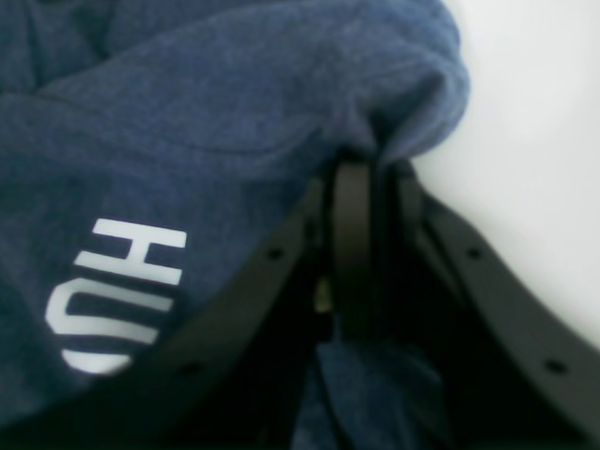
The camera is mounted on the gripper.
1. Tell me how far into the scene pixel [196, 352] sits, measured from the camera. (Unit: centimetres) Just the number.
6.5
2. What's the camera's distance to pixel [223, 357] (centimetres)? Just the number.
6.4
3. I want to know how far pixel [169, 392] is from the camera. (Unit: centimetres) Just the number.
5.8
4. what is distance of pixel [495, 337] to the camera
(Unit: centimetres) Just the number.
6.1
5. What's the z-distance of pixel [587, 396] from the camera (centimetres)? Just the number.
4.8
